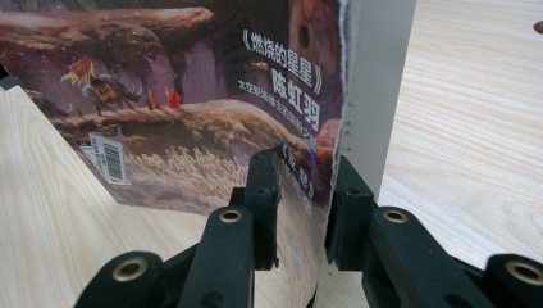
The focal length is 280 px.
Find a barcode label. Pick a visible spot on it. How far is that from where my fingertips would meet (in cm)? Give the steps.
Where the fingertips would meet: at (293, 170), depth ≈ 11.2 cm
Barcode label: at (106, 150), depth ≈ 17.2 cm
Ahead = object depth − fingertip depth = 17.2 − 11.2 = 6.0 cm
Right of the fingertips ≈ -11.1 cm
Down from the fingertips ≈ -0.8 cm
Straight-line distance = √(ahead² + right² + down²) = √(6.0² + (-11.1)² + (-0.8)²) = 12.6 cm
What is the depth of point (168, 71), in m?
0.102
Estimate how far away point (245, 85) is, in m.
0.092
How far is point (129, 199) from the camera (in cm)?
20.4
